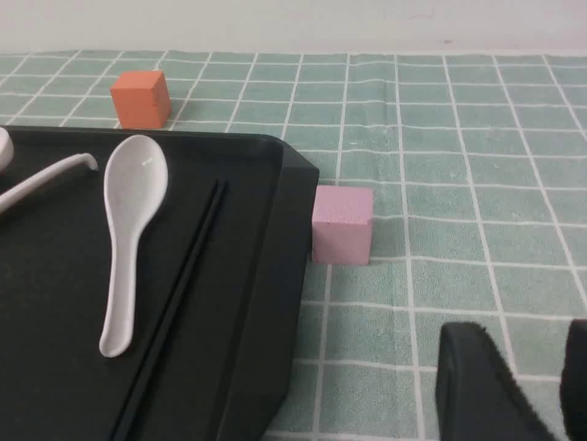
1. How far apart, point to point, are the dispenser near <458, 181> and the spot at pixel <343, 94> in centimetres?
I can't find the dispenser in this picture.
